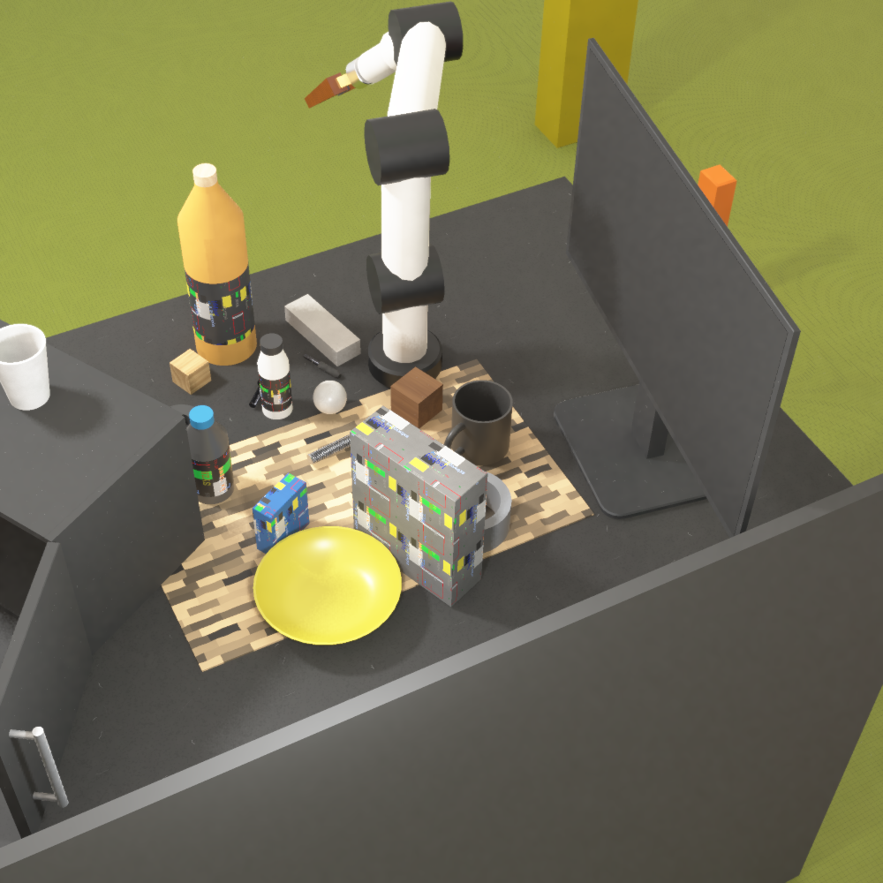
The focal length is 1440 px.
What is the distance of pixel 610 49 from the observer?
3760mm

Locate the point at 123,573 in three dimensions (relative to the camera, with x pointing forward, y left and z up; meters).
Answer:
(1.708, 0.378, -0.157)

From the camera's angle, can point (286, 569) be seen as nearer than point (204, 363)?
Yes

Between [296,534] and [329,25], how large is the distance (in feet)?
9.383

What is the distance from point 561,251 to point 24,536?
934 millimetres

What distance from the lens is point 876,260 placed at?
3.617m

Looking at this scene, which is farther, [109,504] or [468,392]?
[468,392]

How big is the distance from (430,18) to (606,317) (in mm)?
486

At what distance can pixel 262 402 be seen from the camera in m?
1.988

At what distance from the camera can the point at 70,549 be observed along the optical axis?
5.213ft

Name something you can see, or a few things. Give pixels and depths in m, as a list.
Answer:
- bottle (216, 271): 1.941 m

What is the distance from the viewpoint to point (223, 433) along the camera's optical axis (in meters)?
1.831

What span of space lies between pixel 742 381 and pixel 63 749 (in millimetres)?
866

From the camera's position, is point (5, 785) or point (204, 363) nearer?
point (5, 785)

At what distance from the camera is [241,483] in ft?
6.281

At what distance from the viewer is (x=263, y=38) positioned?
426.2cm

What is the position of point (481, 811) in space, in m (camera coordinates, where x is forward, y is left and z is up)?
(1.706, -0.048, -0.439)

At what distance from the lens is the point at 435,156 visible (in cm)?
175.9
